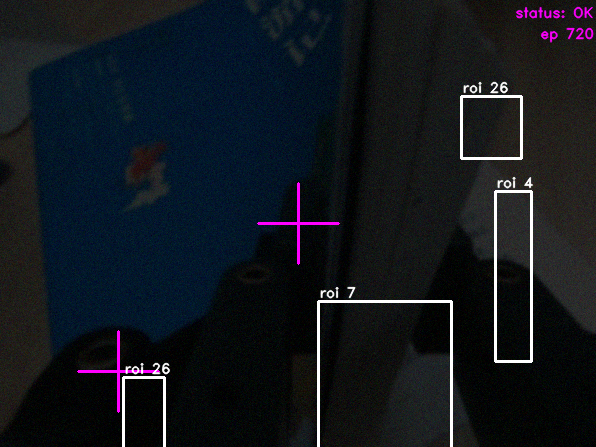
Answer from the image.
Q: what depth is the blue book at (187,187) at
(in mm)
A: ~171mm
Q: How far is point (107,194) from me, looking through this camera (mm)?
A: ~179mm
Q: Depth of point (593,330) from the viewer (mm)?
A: ~132mm
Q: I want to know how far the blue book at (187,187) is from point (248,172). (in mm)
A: ~27mm
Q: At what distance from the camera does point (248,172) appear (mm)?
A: ~167mm
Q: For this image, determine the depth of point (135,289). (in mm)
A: ~161mm
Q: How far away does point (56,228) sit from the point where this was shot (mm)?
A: ~180mm
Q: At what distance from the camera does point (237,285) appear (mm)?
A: ~73mm
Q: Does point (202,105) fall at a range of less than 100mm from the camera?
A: no
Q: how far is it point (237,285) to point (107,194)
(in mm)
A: ~129mm
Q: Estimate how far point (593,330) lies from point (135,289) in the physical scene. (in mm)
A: ~168mm
